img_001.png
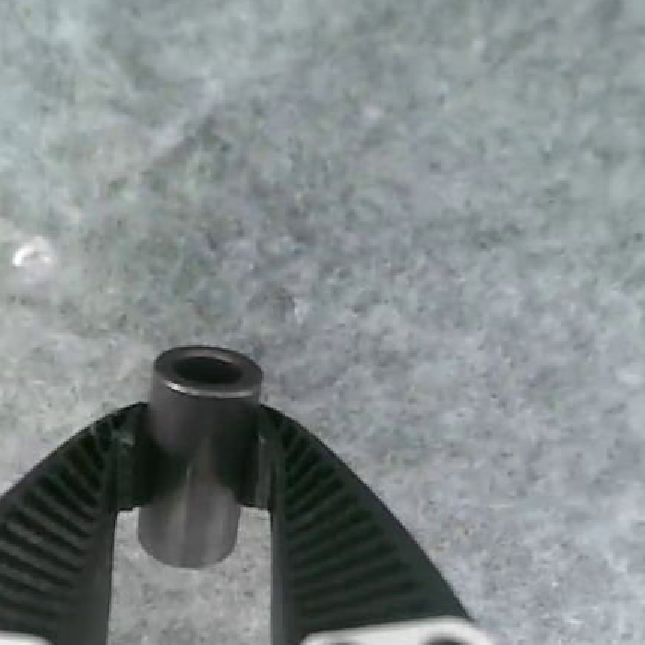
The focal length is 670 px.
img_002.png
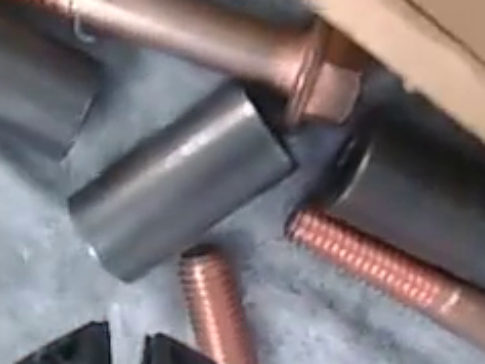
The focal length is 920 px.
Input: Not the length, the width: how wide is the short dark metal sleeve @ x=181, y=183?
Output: 1.7 centimeters
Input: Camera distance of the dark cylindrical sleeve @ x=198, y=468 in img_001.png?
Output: 11.2 centimeters
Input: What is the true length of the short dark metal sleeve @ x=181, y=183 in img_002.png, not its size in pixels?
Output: 3.4 centimeters
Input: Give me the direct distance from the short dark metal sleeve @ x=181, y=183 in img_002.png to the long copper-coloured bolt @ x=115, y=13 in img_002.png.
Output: 2.8 centimeters
